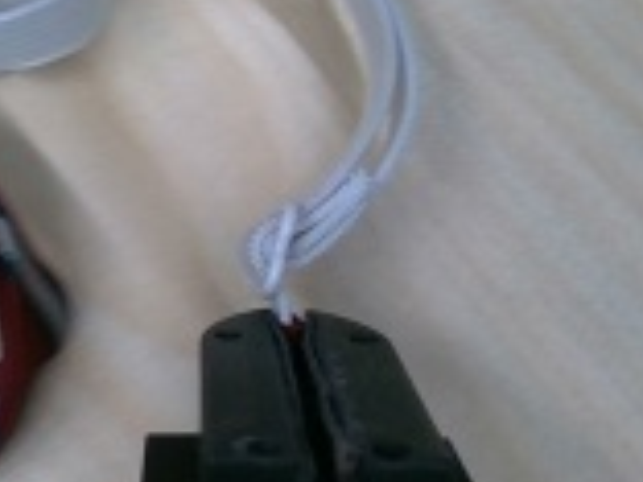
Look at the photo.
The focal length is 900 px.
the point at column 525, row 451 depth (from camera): 0.126 m
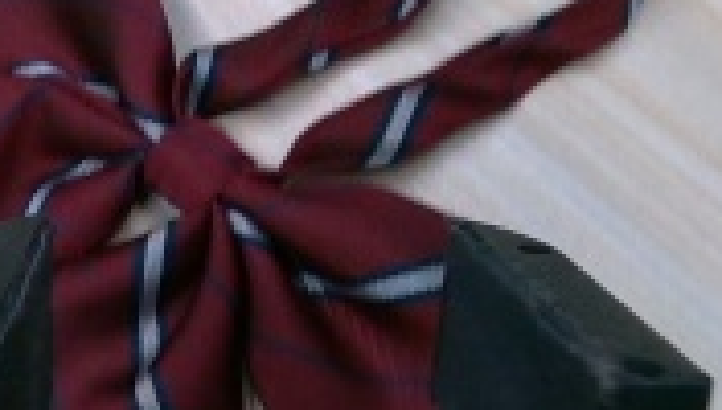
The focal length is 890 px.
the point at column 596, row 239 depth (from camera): 0.178 m
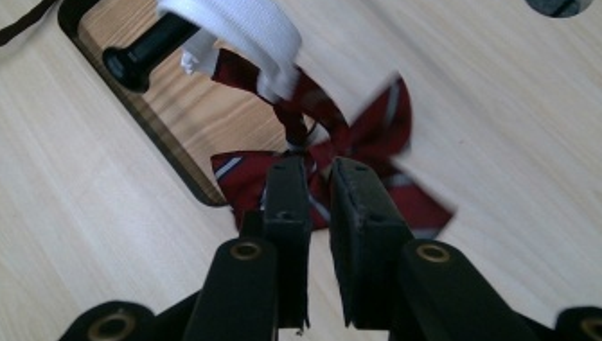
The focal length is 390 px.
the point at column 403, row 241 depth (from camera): 0.074 m
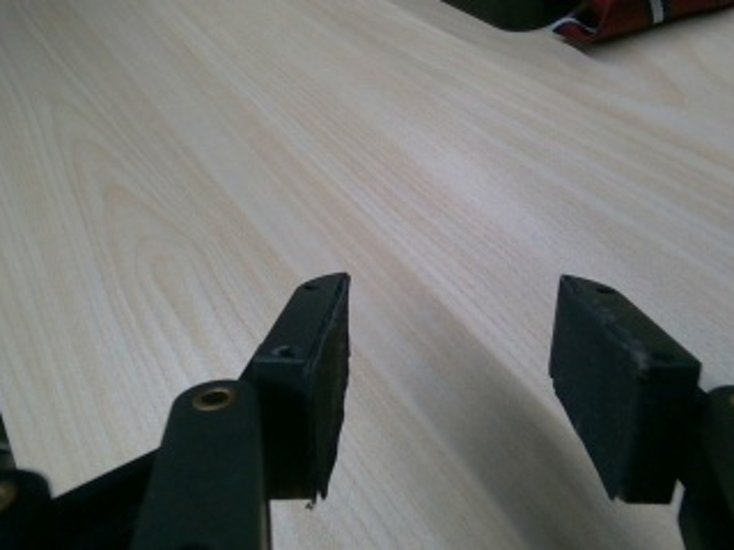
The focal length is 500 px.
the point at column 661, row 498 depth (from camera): 0.068 m
